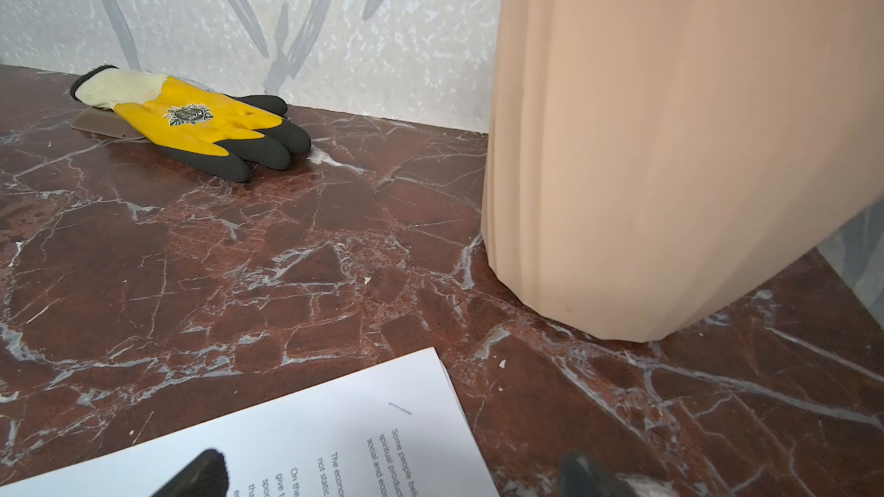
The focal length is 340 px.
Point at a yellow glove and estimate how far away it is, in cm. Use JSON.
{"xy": [214, 130], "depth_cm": 33.7}
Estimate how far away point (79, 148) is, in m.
0.354
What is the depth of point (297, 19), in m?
0.397
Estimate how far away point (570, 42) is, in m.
0.126
